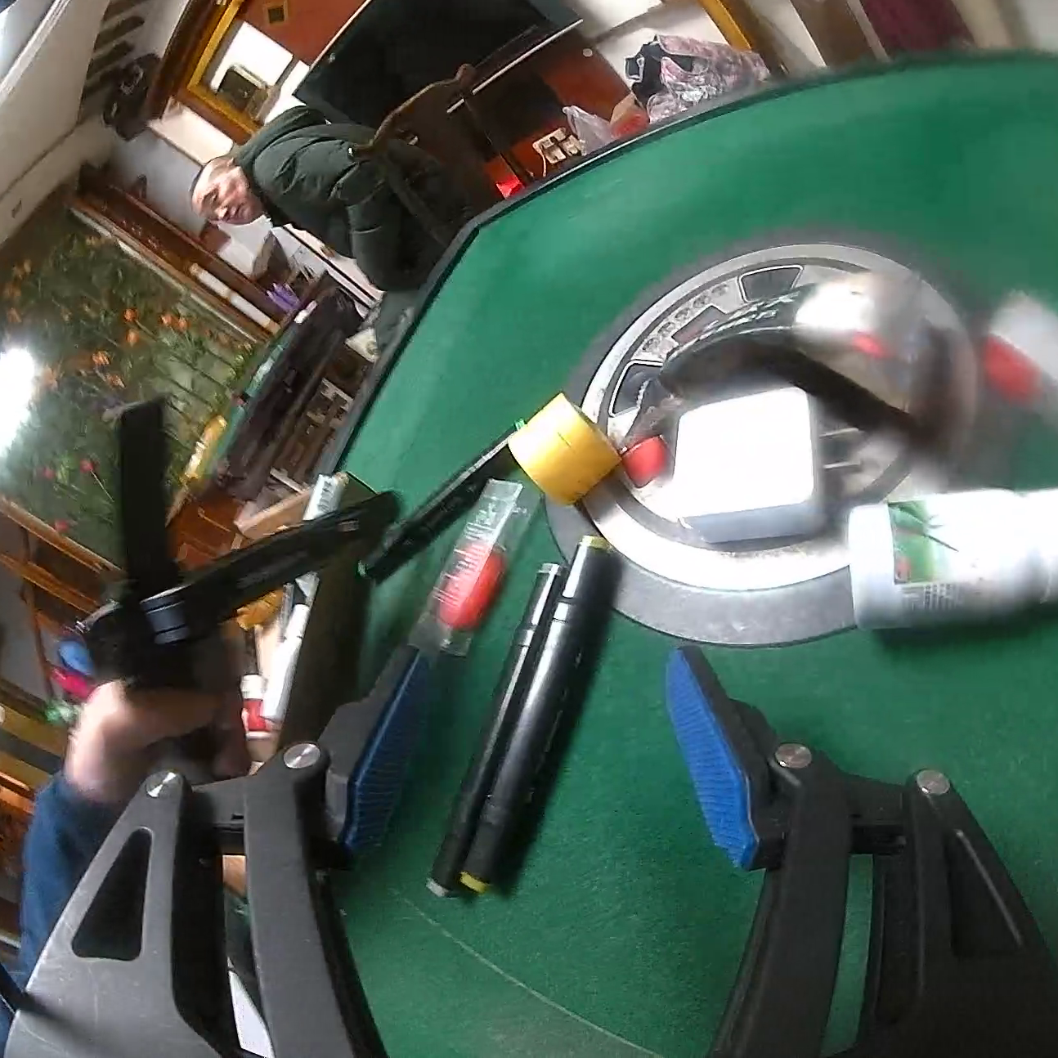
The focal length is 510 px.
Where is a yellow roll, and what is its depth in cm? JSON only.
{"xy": [563, 450], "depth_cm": 19.9}
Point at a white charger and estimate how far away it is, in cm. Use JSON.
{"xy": [743, 470], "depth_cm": 14.7}
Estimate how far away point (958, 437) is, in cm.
12.2
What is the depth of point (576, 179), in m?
0.47
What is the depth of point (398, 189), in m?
0.75
